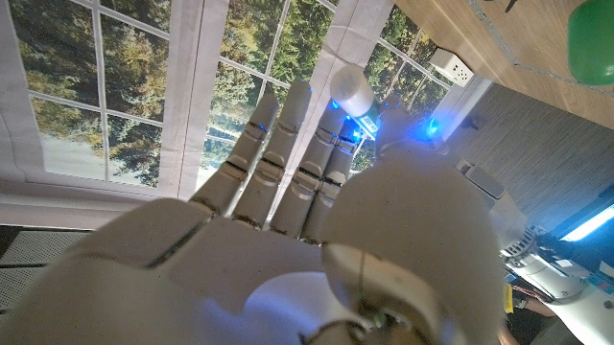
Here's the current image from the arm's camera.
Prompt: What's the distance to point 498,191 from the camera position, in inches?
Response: 10.7 inches.

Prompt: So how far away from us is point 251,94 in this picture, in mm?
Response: 570 millimetres.

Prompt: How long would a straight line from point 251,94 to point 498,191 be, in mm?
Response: 542 millimetres.

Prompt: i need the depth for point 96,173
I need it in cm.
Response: 56.8 centimetres.

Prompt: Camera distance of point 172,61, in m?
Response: 0.479 metres.

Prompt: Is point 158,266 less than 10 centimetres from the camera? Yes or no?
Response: Yes.

